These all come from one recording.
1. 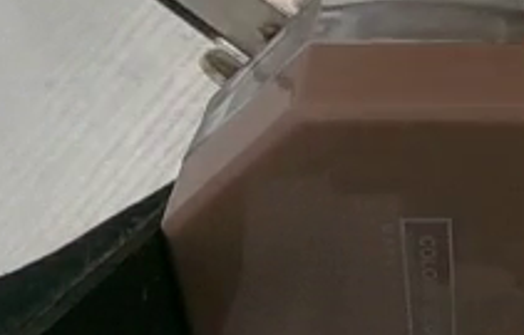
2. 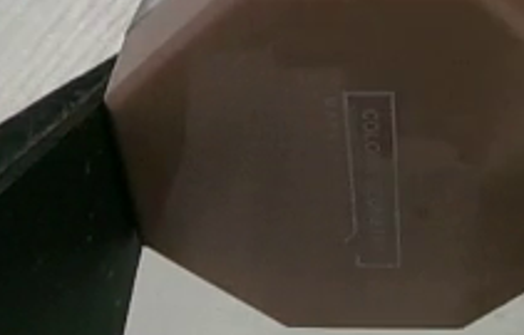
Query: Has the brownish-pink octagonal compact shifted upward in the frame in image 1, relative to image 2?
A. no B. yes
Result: A.
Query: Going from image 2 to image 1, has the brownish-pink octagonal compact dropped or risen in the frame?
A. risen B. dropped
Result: B.
